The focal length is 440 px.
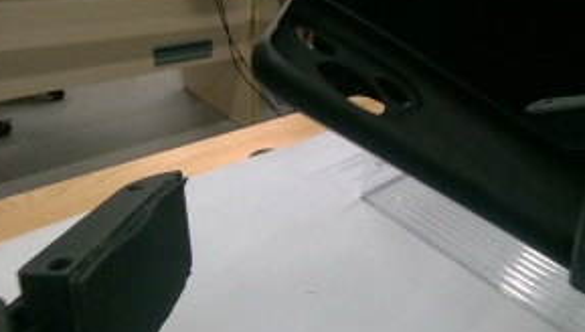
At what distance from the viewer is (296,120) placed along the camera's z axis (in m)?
0.625

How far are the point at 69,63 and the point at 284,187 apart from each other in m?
1.157

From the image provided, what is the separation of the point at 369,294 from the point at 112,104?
1965 millimetres

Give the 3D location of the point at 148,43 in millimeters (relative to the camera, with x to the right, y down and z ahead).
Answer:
(-460, -396, 1467)

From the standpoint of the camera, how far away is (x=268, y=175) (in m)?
0.477

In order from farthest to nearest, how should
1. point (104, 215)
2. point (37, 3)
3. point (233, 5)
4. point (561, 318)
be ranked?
point (233, 5) → point (37, 3) → point (561, 318) → point (104, 215)

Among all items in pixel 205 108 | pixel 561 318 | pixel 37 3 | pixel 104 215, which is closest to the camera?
pixel 104 215

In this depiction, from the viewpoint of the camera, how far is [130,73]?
1.481 metres

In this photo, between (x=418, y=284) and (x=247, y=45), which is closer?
(x=418, y=284)

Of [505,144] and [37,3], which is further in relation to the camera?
[37,3]

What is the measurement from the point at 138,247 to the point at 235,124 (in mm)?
1886

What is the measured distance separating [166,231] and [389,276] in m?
0.299

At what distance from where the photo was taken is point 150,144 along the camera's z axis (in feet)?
5.792

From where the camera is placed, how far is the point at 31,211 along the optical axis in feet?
1.439

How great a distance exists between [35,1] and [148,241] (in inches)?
55.12

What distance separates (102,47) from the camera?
1.389m

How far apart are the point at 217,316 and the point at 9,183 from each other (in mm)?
1482

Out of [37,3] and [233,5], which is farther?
[233,5]

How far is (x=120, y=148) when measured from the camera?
173.6 centimetres

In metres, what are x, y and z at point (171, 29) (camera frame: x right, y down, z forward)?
(-0.394, -0.449, 1.484)

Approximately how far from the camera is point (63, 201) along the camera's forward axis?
451 millimetres

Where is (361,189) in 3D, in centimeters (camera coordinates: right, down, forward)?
(7.1, 2.4, 44.6)

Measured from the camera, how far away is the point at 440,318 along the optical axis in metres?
0.317
